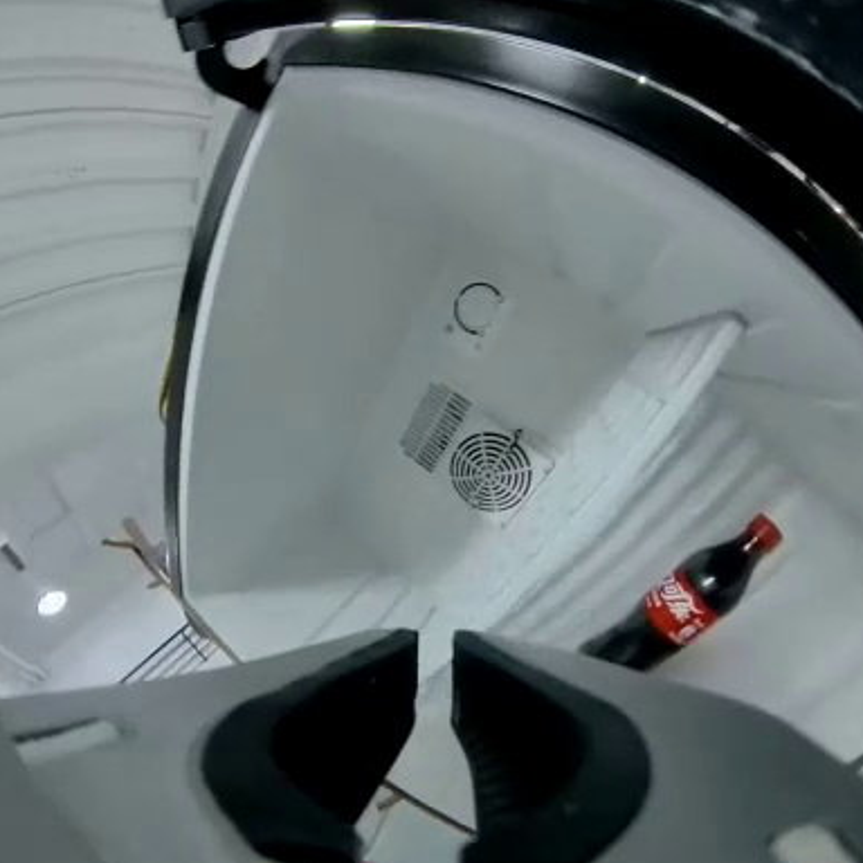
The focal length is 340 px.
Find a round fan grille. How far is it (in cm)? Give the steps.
Location: (488, 473)
Edge pixels: (450, 471), (536, 471)
Size in pixels = 536 − 450 = 86 px
True size ≈ 8.5 cm
Depth = focal length × true size ÷ size in pixels = 340 × 8.5 ÷ 86 = 33.6 cm
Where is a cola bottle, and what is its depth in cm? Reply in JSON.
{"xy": [700, 587], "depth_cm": 23.1}
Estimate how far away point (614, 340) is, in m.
0.249
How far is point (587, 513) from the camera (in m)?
0.152
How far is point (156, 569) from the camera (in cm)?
64.8
